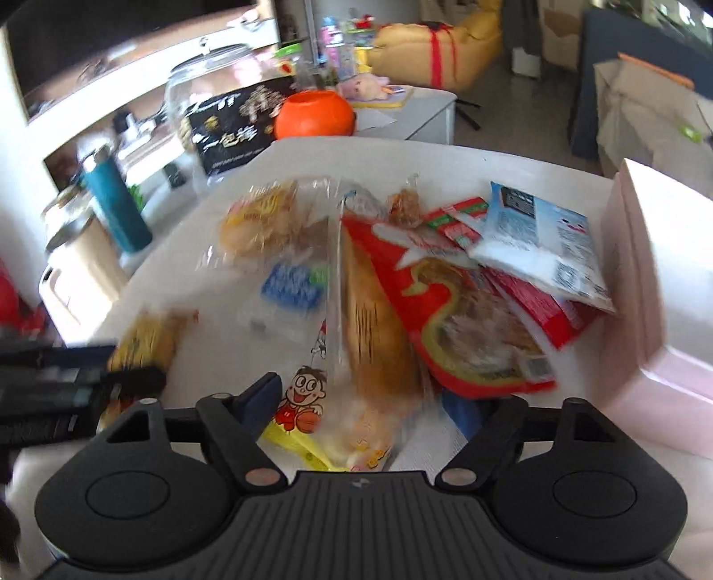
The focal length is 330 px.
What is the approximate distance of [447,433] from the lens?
0.140 metres

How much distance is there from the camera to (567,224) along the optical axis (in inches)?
7.54

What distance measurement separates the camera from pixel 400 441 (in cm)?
14.0

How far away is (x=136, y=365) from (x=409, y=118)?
0.793m

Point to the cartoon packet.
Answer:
[321, 415]

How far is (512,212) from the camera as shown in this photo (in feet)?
0.619

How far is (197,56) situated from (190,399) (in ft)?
2.477

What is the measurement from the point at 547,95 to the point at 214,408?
3256mm

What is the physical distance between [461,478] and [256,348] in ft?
0.485

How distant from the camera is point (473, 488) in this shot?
53 mm

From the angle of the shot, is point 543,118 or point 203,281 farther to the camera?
point 543,118

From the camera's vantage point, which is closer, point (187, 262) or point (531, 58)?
point (187, 262)

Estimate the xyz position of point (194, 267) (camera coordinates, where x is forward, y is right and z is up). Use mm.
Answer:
(235, -130, 27)

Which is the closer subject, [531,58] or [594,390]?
[594,390]

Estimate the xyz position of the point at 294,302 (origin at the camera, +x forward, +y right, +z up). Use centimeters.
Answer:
(19.4, -3.9, 0.0)

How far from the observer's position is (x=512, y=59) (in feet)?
8.835

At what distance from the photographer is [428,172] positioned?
29.3 cm

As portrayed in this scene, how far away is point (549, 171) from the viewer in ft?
0.950
